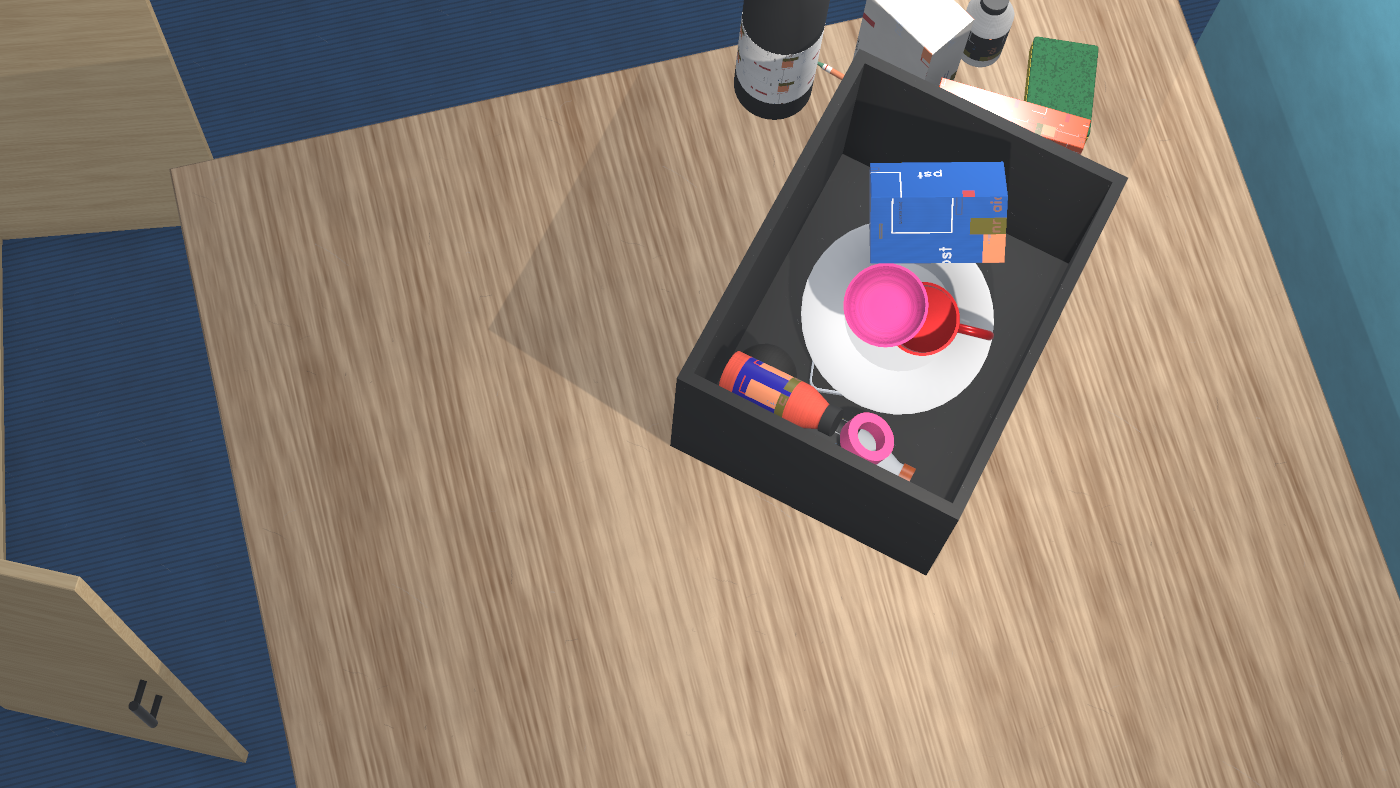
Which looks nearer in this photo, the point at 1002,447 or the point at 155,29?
the point at 1002,447

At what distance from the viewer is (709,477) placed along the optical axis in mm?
2285

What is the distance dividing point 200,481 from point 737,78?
1039mm

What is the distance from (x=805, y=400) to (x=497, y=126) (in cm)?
51.8

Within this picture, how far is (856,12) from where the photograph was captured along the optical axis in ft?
10.648

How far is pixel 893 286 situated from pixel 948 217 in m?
0.098

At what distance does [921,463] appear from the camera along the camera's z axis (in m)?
2.297

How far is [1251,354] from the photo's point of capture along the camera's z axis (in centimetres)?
235.5

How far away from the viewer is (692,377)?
2087 mm

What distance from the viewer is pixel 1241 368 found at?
2.349 meters

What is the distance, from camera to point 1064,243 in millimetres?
2339

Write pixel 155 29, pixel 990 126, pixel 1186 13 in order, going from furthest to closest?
pixel 1186 13 → pixel 155 29 → pixel 990 126

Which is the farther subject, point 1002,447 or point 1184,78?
point 1184,78

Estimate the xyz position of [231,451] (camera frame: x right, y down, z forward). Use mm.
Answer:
(-489, 60, 2273)

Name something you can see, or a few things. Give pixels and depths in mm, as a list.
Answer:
- box (916,35): 2272 mm
- sponge (1062,76): 2418 mm

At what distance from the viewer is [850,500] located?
7.090ft

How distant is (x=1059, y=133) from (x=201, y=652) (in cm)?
134.6

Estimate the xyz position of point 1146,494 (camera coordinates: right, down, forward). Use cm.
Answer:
(47.1, 10.6, 230.0)
